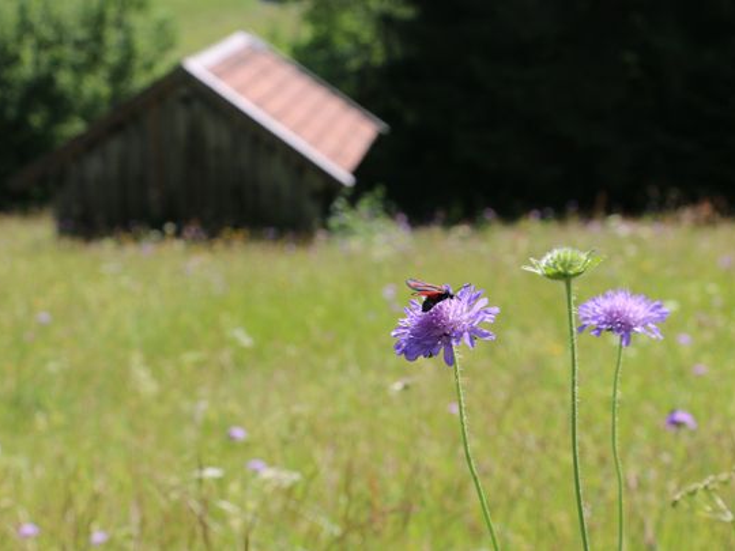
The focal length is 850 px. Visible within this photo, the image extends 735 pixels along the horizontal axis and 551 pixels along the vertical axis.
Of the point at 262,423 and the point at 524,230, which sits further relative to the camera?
the point at 524,230

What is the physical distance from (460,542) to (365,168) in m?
19.2

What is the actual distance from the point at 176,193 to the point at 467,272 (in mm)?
8213

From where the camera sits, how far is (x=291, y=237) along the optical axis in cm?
1321

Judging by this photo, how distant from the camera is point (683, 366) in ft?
15.8

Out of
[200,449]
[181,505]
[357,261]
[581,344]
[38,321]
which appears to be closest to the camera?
[181,505]

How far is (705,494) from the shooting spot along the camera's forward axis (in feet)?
9.73

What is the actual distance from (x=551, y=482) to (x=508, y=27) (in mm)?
17048

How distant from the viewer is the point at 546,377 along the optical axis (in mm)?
4915

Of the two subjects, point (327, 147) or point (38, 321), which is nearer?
point (38, 321)

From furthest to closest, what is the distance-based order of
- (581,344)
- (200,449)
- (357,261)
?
(357,261) → (581,344) → (200,449)

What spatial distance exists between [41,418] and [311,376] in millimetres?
1611

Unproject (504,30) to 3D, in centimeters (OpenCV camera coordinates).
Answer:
(307, -551, 1920)

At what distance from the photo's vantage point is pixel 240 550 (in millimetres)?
2788

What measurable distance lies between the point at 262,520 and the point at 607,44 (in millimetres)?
18263

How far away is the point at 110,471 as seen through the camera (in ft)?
12.3

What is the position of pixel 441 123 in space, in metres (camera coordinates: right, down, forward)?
(1.78, -3.65, 20.47)

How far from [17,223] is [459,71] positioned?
1041 centimetres

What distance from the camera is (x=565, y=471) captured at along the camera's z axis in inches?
137

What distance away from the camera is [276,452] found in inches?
146

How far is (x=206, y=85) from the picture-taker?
1367cm

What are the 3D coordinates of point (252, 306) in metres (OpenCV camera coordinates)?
(-0.93, 0.25, 6.91)
